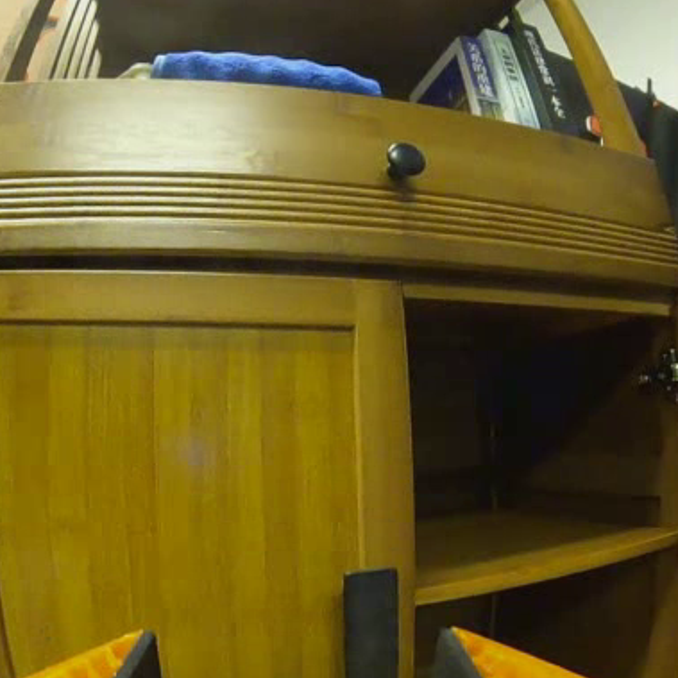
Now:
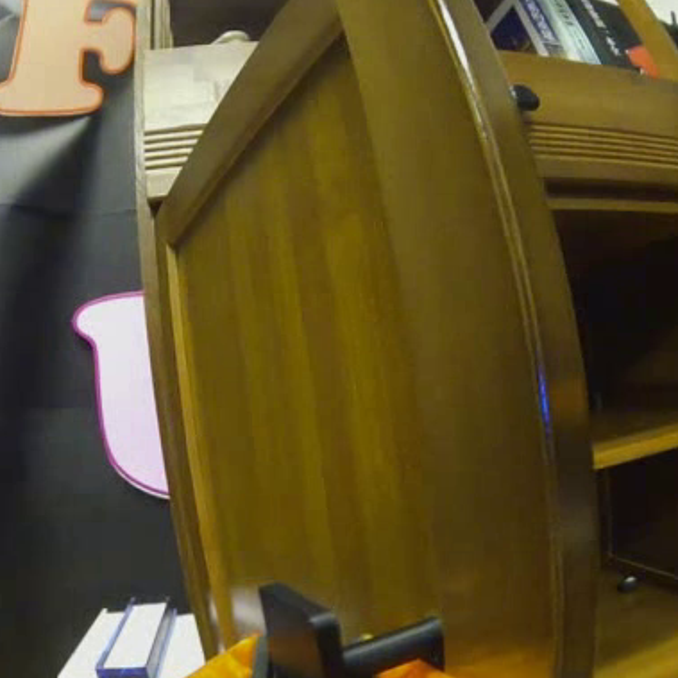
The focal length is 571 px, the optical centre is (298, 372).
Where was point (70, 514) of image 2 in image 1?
out of view
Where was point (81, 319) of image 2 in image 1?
out of view
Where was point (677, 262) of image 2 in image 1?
[589, 355]
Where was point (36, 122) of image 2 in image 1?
out of view
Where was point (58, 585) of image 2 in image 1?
out of view
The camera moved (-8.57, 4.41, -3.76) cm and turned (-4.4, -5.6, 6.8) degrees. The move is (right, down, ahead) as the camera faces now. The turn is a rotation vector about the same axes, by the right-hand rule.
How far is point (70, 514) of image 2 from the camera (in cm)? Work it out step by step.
In image 1: out of view, so can't triangulate
Depth by eye: about 60.0 cm
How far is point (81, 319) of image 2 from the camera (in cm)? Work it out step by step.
In image 1: out of view, so can't triangulate
Depth by eye: about 63.0 cm
